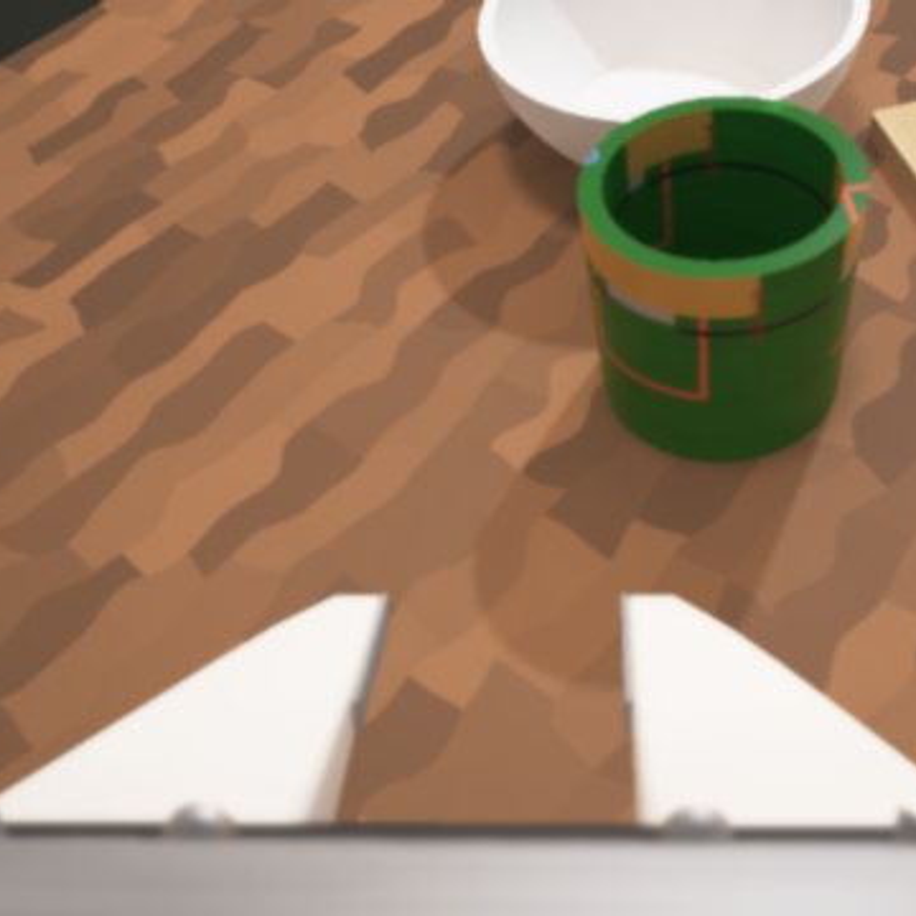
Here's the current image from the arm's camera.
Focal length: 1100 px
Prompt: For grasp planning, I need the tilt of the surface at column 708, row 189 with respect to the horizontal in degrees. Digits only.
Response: 89

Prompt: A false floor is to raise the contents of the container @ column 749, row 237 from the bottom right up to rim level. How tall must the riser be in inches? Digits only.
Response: 1.8

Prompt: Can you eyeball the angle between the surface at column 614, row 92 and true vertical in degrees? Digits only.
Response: 90

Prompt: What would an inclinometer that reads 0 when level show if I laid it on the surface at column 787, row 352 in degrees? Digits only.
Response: 89

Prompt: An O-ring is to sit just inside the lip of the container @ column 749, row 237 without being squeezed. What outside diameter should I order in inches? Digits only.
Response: 1.7

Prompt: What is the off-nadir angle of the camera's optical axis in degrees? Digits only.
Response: 40

